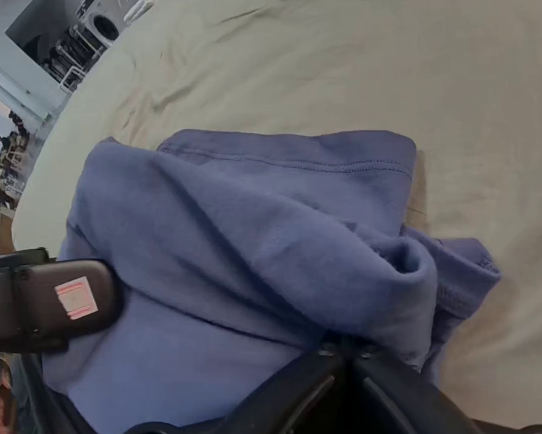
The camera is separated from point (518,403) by 2.5 in.
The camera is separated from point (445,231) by 3.9 in.
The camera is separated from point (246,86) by 7.7 in.
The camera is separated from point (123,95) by 14.4 in.
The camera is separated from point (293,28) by 8.0 in.
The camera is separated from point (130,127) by 11.4 in.
